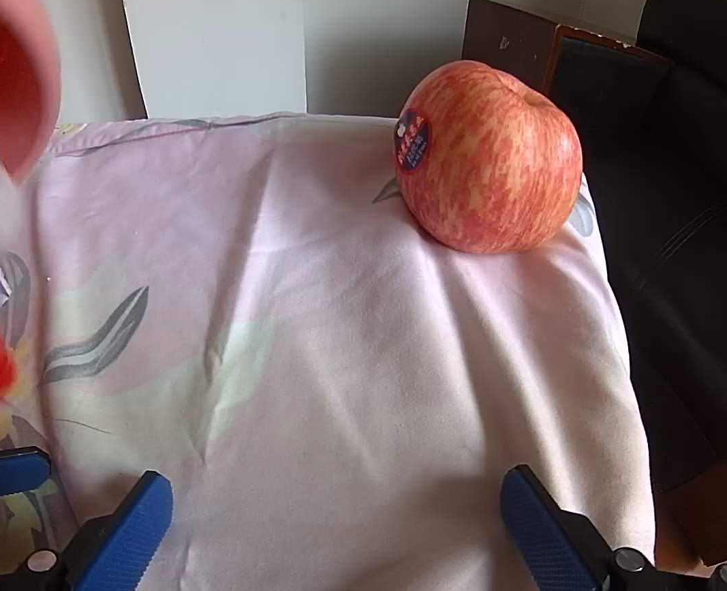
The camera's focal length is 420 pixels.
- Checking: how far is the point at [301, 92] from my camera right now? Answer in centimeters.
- 68.4 centimeters
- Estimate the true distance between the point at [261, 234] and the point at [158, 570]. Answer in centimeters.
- 13.7 centimeters
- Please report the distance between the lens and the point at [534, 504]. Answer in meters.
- 0.087 meters
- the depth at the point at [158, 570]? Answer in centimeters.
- 8.8 centimeters
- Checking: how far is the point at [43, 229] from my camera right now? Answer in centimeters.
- 18.5 centimeters
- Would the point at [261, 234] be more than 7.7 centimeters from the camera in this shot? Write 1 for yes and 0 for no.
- 1
